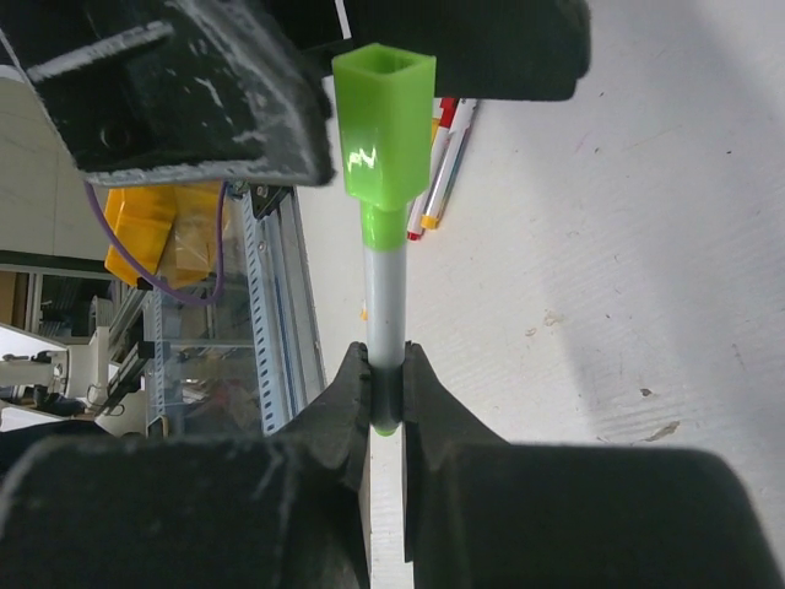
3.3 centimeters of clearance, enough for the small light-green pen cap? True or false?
true
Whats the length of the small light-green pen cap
Estimated 3.5 centimeters.
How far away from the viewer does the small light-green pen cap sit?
6.9 centimeters.
